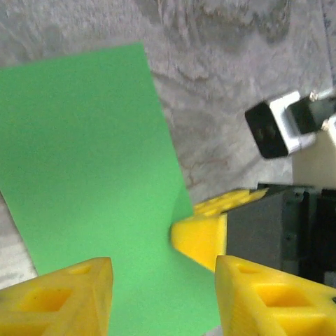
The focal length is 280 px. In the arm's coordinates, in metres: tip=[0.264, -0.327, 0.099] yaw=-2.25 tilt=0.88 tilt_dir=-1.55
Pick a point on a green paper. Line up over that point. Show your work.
Green paper: pixel (78, 161)
Spot straight below the gripper: (63, 238)
Offset right in the image ≈ 0.007 m
Offset up in the image ≈ 0.044 m
Image right, in the arm's axes = (cos(yaw), sin(yaw)) = (cos(-2.25), sin(-2.25)) = (-0.628, -0.778)
Image up, in the arm's axes = (-sin(yaw), cos(yaw)) = (0.778, -0.628)
Move = offset right * image right + offset up * image up = 0.007 * (-0.628, -0.778) + 0.044 * (0.778, -0.628) = (0.030, -0.033) m
Goal = tip + move = (0.264, -0.327) + (0.030, -0.033) = (0.294, -0.360) m
Distance to move = sqrt(0.030^2 + (-0.033)^2) = 0.045 m
Lined up before moving (within 0.02 m)? 0.045 >= 0.02, so no
